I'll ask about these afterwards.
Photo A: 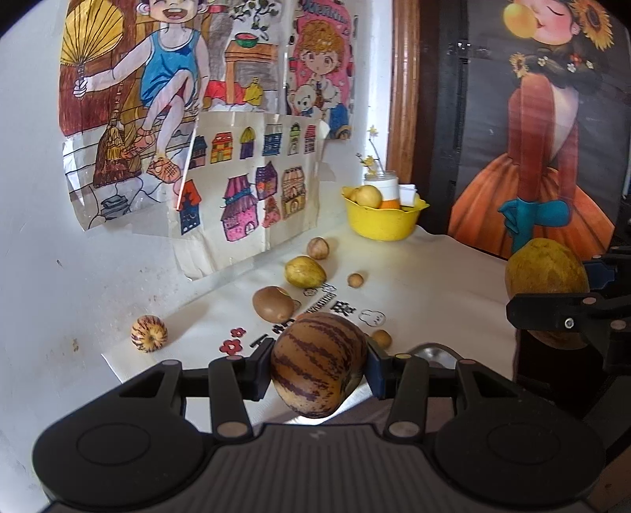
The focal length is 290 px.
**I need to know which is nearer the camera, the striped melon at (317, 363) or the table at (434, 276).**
striped melon

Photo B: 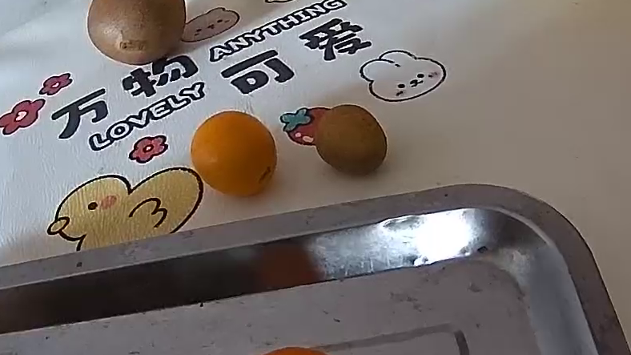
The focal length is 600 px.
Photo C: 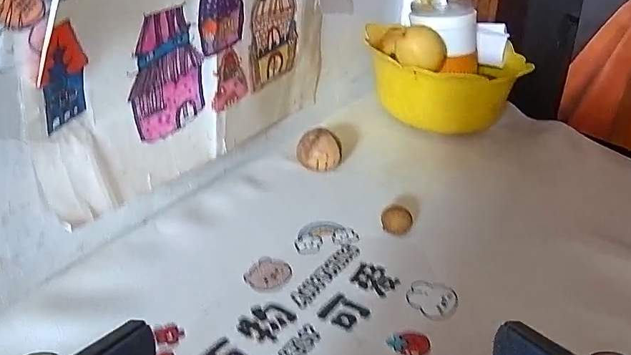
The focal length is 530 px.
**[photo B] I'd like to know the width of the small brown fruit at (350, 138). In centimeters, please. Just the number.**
2.9

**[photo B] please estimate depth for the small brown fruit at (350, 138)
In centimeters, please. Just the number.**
23.2

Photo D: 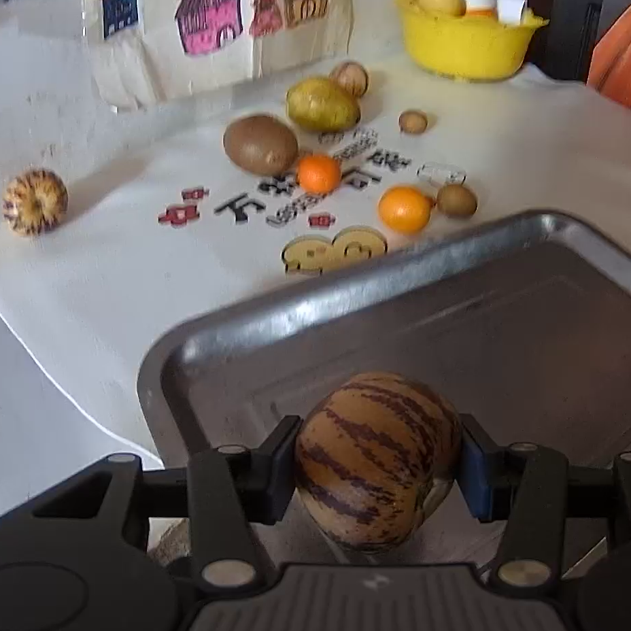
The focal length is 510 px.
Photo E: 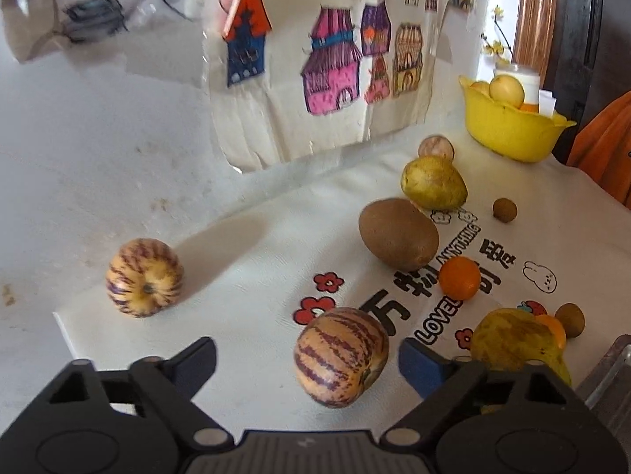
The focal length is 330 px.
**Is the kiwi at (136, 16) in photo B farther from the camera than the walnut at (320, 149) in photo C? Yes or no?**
no

